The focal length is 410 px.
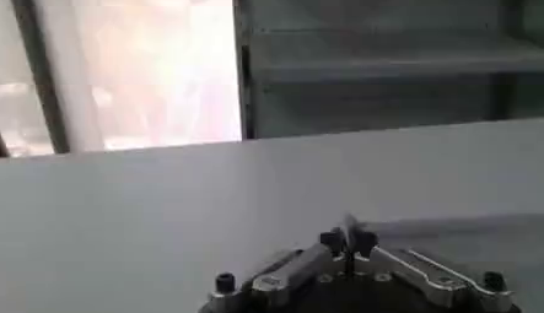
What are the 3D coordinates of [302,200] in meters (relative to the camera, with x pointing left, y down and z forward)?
(-0.026, 0.037, 0.340)

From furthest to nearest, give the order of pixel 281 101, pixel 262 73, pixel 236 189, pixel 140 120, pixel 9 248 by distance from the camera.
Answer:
pixel 140 120 → pixel 281 101 → pixel 262 73 → pixel 236 189 → pixel 9 248

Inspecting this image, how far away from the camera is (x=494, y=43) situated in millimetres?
1138

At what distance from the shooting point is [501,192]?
336mm

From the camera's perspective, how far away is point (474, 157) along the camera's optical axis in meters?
0.393

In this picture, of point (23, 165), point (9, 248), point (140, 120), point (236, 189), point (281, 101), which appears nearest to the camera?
point (9, 248)

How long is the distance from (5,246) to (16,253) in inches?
0.57

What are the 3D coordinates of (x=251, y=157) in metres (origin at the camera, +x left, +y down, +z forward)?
(0.020, 0.001, 0.411)

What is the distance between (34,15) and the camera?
56.38 inches

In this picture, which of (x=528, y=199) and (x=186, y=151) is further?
(x=186, y=151)

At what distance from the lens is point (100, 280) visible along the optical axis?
273 mm

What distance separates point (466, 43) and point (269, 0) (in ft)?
2.006

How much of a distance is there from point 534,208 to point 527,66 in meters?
0.892

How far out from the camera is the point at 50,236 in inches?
12.47

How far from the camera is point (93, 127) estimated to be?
1620 mm

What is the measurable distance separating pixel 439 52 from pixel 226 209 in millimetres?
928

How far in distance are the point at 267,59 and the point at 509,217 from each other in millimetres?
810

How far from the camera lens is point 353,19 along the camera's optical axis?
1.291 meters

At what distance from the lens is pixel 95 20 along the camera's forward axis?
1.448m

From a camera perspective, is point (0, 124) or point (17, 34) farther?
point (0, 124)

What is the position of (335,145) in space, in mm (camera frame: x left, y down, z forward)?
(-69, -12, 430)

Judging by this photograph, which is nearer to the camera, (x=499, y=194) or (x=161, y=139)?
(x=499, y=194)

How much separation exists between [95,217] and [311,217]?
168 millimetres
